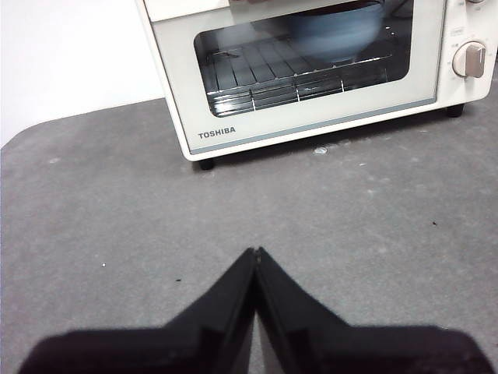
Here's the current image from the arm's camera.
State whether the oven seen at 298,83 appears left or right of the gripper.
Answer:
Compared with the jaws, the oven seen at 298,83 is off to the right.
Still short of the oven seen at 298,83 after the jaws advance 140mm straight ahead?
Answer:
yes
how do i move the hand so it points straight at the blue bowl seen at 329,34, left/right and up/down
Roughly is fine.
Answer:
The lateral and vertical move bringing the gripper in line with the blue bowl seen at 329,34 is 76mm right and 91mm up.
If the end effector travels 100mm straight along where it's pointed, does it stop short of the blue bowl seen at 329,34?
Answer:
yes
In the tool frame, what's the up-or-down component of the offset to the oven seen at 298,83 from the tool axis? Roughly is fine.
Answer:
The vertical component of the oven seen at 298,83's offset from the gripper axis, in the wrist image, is 43mm up.
